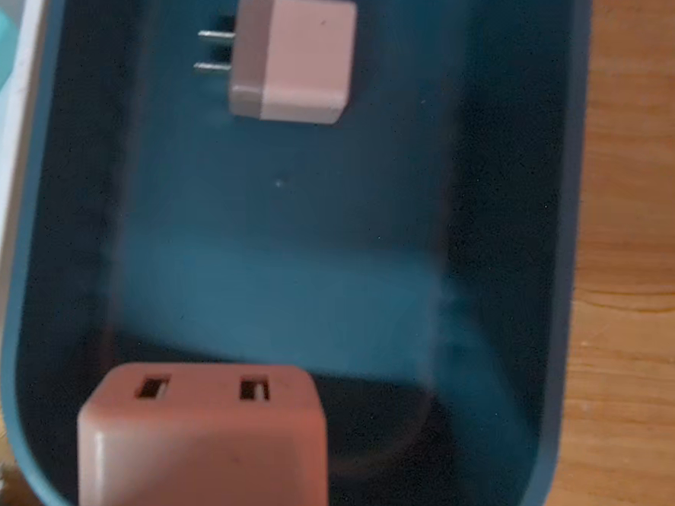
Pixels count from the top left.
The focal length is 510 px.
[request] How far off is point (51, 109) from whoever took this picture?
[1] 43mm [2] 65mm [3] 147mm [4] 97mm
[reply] [3]
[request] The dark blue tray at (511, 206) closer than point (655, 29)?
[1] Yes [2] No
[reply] [1]
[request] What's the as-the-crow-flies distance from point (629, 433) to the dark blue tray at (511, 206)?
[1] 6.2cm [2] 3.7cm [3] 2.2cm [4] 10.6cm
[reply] [4]
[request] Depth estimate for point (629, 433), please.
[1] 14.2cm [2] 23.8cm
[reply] [2]
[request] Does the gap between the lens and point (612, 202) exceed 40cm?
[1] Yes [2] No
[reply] [2]
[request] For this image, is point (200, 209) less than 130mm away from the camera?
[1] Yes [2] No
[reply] [2]
